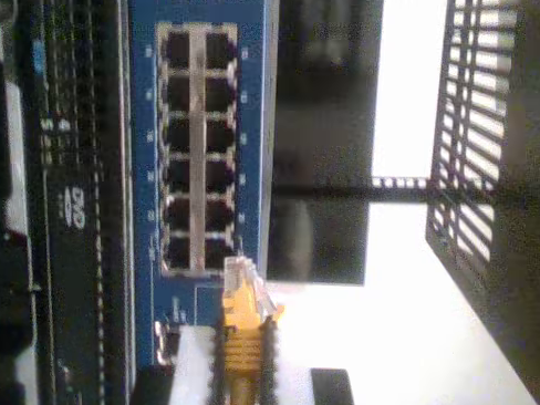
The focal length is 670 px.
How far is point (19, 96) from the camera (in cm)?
21.0
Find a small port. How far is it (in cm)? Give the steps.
Pixel: (218, 47)
Opposite edges: (220, 33), (220, 68)
Apparent span = 68 - 33 = 35 px
Actual span: about 1.1 cm
Depth = focal length * actual span / apparent span = 670 * 1.1 / 35 = 21.1 cm
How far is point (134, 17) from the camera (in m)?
0.215
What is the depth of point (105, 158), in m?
0.218
